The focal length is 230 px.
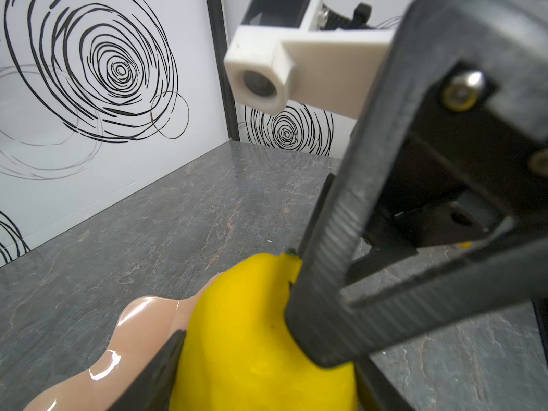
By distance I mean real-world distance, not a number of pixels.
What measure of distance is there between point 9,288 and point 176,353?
47.0 cm

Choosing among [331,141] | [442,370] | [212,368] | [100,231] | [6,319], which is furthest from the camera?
[331,141]

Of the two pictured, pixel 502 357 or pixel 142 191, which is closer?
pixel 502 357

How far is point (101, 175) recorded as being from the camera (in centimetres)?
51.8

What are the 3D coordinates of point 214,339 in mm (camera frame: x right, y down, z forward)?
(-18, 37, 67)

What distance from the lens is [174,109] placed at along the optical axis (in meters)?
0.64

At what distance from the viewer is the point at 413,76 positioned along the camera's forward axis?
0.171 ft

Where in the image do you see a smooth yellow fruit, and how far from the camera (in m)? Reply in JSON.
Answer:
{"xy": [240, 338], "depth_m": 0.065}

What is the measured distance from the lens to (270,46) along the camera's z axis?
102 mm

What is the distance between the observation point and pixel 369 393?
0.06 m

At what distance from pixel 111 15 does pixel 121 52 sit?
0.06m

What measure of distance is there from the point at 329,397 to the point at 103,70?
0.66 meters

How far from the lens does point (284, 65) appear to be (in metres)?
0.10

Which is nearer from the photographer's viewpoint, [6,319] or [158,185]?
[6,319]

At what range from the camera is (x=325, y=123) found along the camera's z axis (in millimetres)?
650

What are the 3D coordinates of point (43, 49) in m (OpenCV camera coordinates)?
(-0.422, -0.266, 0.399)

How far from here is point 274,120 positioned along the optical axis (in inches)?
28.97

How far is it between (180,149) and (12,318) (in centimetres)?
49.1
